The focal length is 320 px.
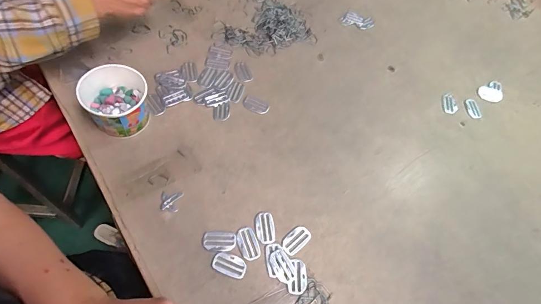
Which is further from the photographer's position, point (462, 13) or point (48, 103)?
point (462, 13)

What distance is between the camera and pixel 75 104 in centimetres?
51.8

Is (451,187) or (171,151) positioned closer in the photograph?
(171,151)

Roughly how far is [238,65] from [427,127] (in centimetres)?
37.5

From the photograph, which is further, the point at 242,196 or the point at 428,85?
the point at 428,85

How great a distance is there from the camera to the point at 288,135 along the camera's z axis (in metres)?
0.553

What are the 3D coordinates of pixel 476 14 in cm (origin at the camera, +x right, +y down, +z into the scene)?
(51.2, -34.3, 83.1)

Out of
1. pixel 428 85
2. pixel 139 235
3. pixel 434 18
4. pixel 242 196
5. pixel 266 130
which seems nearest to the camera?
pixel 139 235

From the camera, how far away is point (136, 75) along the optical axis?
1.643 feet

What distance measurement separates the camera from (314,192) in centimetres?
51.0

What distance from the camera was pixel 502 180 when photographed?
1.924 ft

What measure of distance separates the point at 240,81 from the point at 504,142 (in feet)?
1.679

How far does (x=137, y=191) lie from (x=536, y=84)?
2.767 feet

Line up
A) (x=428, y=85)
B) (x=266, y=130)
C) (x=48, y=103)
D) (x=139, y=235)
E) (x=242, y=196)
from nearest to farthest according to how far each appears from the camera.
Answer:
(x=139, y=235) → (x=242, y=196) → (x=266, y=130) → (x=48, y=103) → (x=428, y=85)

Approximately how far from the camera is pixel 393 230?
0.505 metres

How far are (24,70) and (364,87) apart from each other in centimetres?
66.2

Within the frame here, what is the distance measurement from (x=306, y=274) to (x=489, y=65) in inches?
25.01

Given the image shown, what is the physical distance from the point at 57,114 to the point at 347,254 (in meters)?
0.589

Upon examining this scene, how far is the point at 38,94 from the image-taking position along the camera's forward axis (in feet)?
2.003

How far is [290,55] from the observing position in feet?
2.143

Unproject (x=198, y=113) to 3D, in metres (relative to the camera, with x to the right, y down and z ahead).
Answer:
(-0.123, -0.065, 0.549)

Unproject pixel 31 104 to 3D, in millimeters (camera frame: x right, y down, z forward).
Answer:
(-455, -89, 603)

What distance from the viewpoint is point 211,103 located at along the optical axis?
22.06 inches
